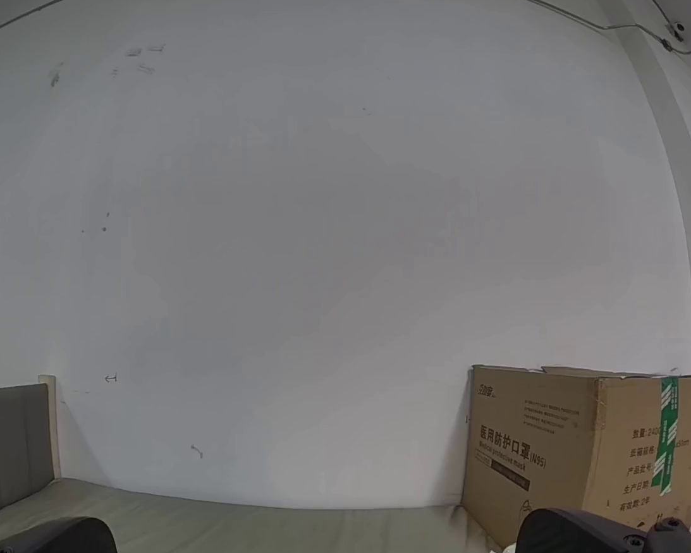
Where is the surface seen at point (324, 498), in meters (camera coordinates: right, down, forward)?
(-0.064, 0.721, 1.017)

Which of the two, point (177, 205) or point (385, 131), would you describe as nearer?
point (177, 205)

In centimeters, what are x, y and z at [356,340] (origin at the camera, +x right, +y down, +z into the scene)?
(3.7, 20.5, 113.6)

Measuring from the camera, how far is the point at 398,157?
4.211 feet

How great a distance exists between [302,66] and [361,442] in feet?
4.758

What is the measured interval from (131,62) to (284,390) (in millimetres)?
1617

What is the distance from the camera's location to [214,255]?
3.784 feet

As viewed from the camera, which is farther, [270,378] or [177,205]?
[177,205]

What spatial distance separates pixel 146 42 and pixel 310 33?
2.543 ft

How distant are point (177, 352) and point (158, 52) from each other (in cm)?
135.9

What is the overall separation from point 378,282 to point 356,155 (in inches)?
18.68

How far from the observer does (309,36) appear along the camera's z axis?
1386 millimetres

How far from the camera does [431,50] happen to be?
4.653 ft

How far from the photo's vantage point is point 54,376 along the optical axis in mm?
1007

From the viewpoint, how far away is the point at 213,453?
101.8 cm

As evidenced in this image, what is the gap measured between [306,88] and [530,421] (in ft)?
4.492

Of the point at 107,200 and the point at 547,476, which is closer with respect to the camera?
the point at 547,476

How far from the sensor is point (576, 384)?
2.050 feet

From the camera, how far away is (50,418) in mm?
932

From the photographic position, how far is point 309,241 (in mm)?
1189

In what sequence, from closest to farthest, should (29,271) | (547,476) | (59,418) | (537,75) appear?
(547,476) < (59,418) < (29,271) < (537,75)

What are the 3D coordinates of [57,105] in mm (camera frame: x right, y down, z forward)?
(-1329, -893, 1243)

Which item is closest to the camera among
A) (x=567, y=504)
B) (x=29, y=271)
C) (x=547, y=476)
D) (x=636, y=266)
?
(x=567, y=504)
